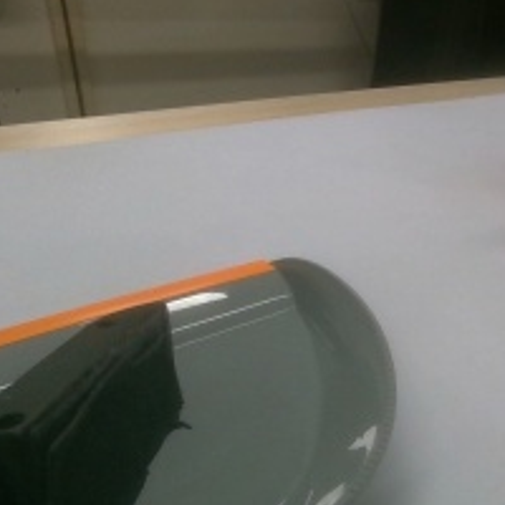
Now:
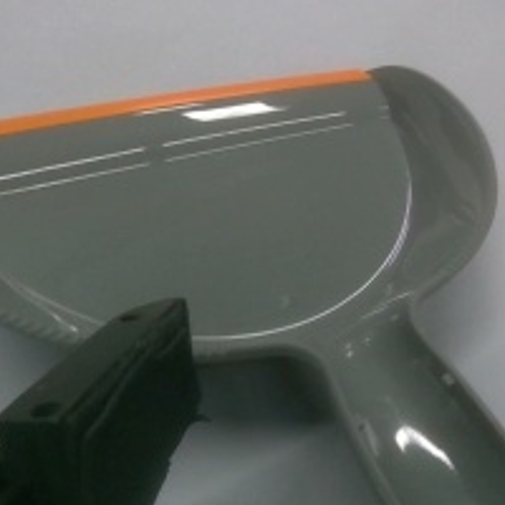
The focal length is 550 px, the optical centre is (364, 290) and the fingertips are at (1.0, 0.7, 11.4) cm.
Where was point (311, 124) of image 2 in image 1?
[231, 320]
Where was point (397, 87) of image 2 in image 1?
[298, 277]
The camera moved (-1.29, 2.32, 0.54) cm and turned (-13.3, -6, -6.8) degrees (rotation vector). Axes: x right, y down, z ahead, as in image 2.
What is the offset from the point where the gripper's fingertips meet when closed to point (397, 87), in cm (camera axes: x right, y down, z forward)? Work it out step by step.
In image 1: (298, 277)
Lens distortion: small
Without the rotation = (298, 277) rotated by (13.3, 6, 6.8) degrees = (365, 142)
Parallax in y = 142 − 87 = 55 px
Pixels from centre = 142 − 290 = -148 px
Depth = (focal length × move down − pixels from centre × move ahead) / parallax = (550 × 2.32 − (-148) × 0.54) / 55 = (1276 − (-79.92)) / 55 = 1355.92 / 55 = 24.7 cm
Right of the camera = (x − centre x) × depth / focal length = (397 − 364) × 24.7 / 550 = 1.5 cm
Down from the camera = (y − centre y) × depth / focal length = (87 − 290) × 24.7 / 550 = -9.1 cm
From the fingertips = (right, down, depth) − fingertips = (1.5, -9.1, 24.7) − (1.0, 0.7, 11.4) = (0.5, -9.8, 13.3) cm
Between the fingers? no
